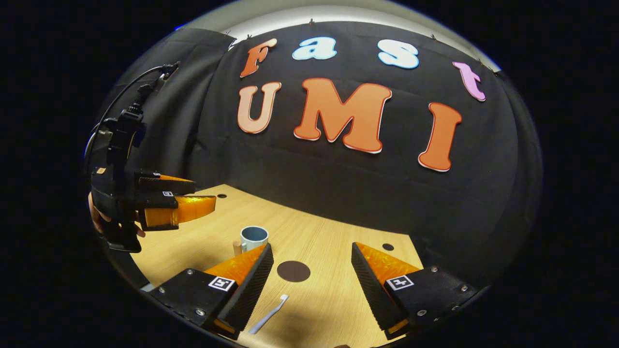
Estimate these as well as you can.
Of the surface at 340,196 and the surface at 415,126, which sits deeper in the scene?
The surface at 340,196 is further away.

Which is farther away in this picture, the surface at 254,258 or the surface at 294,181?
Farther: the surface at 294,181

When you look at this photo, can you tell me which of the two, the surface at 242,224 or the surface at 348,214, is positioned farther away from the camera that took it?
The surface at 348,214 is more distant.

Find the distance between the surface at 304,91 and the camera.
The camera is 63.3 centimetres from the surface at 304,91.

